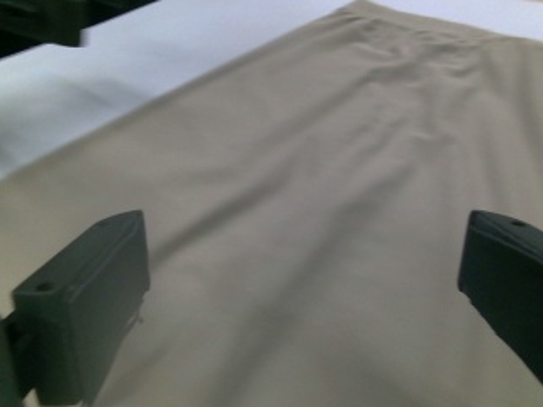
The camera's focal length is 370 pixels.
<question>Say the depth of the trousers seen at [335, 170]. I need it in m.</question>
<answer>Maybe 0.206 m.</answer>
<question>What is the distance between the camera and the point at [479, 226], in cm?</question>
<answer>Estimated at 8.9 cm.</answer>
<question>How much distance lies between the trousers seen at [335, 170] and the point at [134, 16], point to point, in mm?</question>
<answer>They're about 346 mm apart.</answer>
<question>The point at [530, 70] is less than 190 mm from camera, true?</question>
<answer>No</answer>
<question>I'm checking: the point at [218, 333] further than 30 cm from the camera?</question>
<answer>No</answer>
